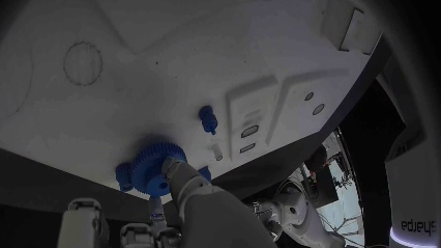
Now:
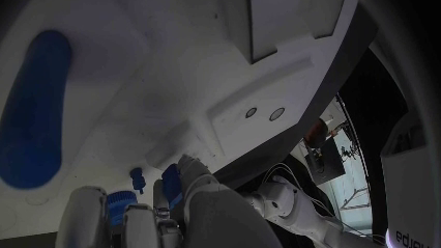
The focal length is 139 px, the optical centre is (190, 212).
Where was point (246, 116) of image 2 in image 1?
[305, 99]
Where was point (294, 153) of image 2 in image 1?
[292, 176]
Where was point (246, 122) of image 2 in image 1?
[299, 107]
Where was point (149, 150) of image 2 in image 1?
[235, 88]
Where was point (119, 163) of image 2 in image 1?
[206, 82]
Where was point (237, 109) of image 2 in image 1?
[304, 88]
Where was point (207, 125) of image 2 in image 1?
[279, 93]
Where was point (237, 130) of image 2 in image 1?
[293, 111]
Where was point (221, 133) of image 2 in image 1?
[285, 106]
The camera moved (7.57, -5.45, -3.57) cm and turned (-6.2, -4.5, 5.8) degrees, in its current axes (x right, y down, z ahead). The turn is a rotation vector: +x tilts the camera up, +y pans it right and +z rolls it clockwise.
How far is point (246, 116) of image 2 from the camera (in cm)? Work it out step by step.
Match in image 1: (305, 99)
Lens distortion: too large to triangulate
Depth ~ 12.6 cm
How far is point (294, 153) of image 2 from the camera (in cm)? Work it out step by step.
Match in image 1: (292, 176)
Lens distortion: too large to triangulate
Depth ~ 109.8 cm
